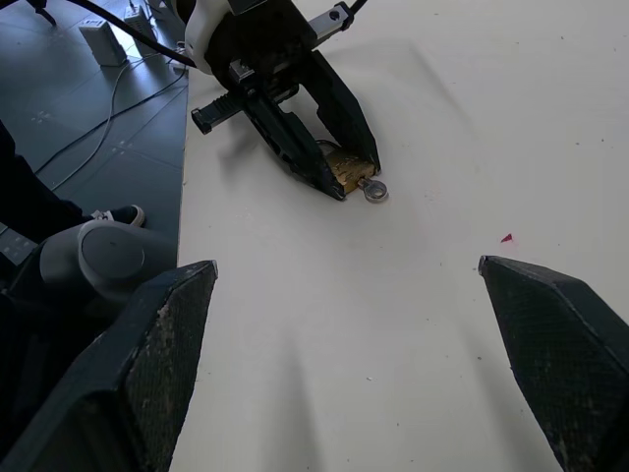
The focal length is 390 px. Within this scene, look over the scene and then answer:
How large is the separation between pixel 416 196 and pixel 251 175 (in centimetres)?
9.7

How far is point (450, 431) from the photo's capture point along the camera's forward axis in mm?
139

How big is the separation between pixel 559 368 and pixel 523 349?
0.044 feet

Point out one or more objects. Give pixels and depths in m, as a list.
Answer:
- padlock [344,167]: 0.219 m

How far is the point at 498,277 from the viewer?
9.6 cm

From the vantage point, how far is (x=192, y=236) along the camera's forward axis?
214 millimetres

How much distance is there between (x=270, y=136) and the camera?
0.211m

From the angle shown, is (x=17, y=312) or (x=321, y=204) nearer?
(x=321, y=204)

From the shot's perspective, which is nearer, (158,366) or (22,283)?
(158,366)

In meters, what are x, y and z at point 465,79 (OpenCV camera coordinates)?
(0.102, -0.103, 0.254)

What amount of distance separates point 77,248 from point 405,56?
0.303m

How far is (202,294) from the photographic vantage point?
0.304 feet

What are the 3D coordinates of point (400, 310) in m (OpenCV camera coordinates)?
(0.040, 0.033, 0.171)

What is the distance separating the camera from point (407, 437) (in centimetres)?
14.0

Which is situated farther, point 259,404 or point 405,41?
point 405,41

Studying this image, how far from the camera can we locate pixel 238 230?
0.211 m

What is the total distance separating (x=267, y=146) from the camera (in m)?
0.244

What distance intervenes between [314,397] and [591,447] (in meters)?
0.108
